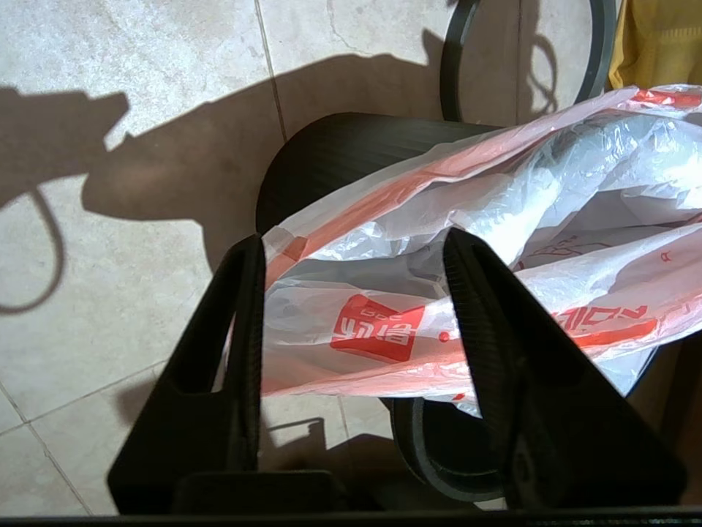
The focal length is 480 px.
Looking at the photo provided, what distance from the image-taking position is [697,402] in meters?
1.159

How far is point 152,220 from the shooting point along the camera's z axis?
40.9 cm

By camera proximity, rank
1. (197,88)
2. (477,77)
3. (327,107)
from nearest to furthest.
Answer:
(197,88) → (327,107) → (477,77)

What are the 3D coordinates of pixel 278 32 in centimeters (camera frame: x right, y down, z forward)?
(-6.3, -19.9, 40.8)

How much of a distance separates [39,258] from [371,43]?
0.354 meters

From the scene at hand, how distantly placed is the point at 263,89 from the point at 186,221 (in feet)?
0.448

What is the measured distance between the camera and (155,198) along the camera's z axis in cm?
40.3

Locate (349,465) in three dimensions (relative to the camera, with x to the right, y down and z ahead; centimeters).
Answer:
(-0.3, 28.1, 65.9)

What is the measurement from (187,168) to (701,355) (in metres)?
1.195

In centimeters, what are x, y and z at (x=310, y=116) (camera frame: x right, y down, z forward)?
(-4.0, -14.0, 45.4)

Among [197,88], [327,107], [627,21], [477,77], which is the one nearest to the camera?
[197,88]

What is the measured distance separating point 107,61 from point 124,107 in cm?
3.5

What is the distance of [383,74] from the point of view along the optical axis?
18.88 inches

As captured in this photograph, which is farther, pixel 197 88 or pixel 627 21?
pixel 627 21

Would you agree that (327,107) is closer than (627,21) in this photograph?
Yes

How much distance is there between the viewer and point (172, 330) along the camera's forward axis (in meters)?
0.456

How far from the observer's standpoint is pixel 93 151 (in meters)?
0.364

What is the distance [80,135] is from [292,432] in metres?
0.410

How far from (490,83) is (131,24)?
38.8cm

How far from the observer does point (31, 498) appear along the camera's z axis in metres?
0.434

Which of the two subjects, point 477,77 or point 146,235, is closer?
point 146,235

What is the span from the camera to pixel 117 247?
400 millimetres

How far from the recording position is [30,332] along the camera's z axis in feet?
1.264
